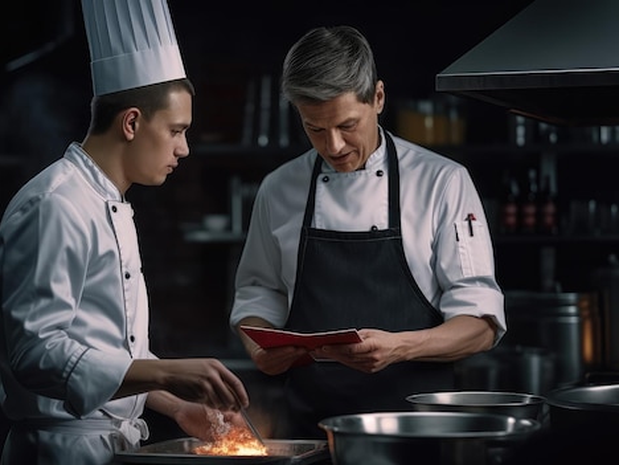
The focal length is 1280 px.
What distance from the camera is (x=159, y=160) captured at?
94.5 inches

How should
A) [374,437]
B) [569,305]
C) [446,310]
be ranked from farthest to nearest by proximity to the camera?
1. [569,305]
2. [446,310]
3. [374,437]

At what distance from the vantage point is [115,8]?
251 centimetres

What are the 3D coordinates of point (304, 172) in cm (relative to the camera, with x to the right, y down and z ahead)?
(-1, -15, 312)

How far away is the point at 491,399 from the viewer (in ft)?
7.67

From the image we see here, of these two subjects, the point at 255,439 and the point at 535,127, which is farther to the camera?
the point at 535,127

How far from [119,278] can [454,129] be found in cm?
334

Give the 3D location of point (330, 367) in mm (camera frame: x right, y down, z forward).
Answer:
(48, 313, 2973)

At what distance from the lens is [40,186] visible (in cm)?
226

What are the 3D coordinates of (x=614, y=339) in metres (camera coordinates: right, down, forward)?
(1.25, 0.44, 5.24)

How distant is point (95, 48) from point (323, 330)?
2.86ft

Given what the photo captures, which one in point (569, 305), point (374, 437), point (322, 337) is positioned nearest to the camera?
point (374, 437)

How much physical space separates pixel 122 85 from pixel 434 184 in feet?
2.92

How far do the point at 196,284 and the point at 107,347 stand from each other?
11.7 ft

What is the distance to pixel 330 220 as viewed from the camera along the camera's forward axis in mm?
3059

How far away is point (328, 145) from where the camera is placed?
114 inches

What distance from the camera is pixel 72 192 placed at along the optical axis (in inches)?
89.4

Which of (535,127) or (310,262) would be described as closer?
(310,262)

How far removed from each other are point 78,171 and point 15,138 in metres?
3.54

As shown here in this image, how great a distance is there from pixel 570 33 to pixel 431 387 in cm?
85

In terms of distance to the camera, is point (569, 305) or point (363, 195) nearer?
point (363, 195)

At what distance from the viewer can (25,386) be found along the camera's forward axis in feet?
7.10

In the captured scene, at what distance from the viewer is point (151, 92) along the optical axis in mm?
2413
